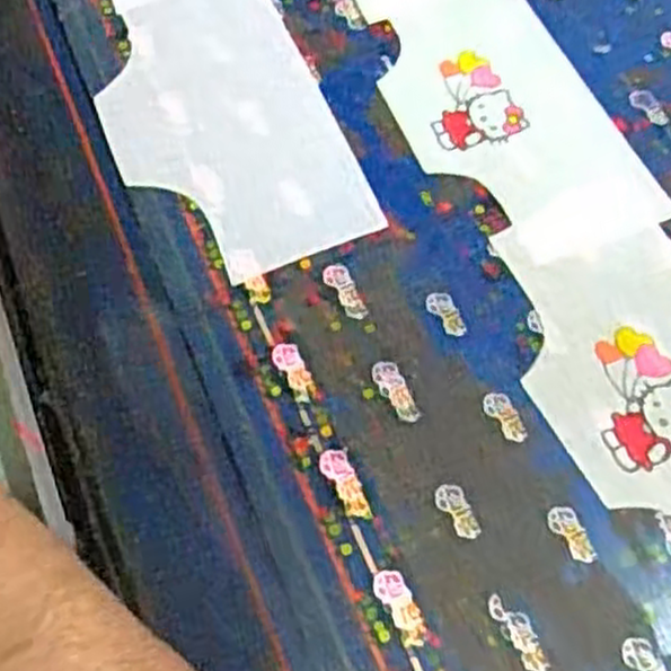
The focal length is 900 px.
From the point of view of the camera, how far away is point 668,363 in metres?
0.536

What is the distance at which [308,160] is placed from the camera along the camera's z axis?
625 mm

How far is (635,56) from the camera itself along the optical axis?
66.4 cm

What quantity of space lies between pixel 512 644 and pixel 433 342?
183mm

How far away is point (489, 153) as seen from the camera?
2.057ft

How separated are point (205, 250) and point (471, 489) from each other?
24.0 cm

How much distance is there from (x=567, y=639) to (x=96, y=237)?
1.331ft

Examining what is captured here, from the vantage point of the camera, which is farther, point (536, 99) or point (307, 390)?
point (536, 99)

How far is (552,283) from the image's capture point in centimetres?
57.3

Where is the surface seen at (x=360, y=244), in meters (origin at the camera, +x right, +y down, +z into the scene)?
(0.017, -0.061, 0.596)

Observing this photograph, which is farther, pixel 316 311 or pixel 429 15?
pixel 429 15

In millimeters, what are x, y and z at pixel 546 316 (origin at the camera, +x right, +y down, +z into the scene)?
(132, -12, 560)

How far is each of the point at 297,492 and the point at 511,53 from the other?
1.193 ft

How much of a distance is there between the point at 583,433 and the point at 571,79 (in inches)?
10.81

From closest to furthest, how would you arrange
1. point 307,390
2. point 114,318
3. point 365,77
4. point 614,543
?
point 614,543, point 307,390, point 114,318, point 365,77

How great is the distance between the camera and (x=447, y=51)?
0.669 meters

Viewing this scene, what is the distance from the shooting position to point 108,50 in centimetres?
69.7

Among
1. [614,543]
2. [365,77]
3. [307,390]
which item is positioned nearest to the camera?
[614,543]

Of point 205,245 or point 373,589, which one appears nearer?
point 373,589

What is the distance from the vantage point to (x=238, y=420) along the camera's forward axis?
21.70 inches

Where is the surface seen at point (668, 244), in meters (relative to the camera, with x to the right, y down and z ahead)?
(0.218, -0.060, 0.580)

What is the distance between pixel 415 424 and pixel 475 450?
38mm

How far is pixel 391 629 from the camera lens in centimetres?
47.9
